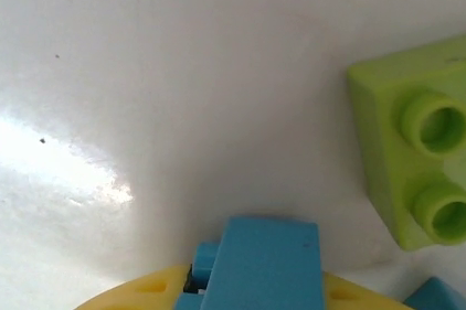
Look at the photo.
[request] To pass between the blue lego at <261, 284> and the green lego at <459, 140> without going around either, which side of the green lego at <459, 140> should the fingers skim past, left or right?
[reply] left
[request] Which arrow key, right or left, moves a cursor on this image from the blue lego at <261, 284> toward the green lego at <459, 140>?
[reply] right
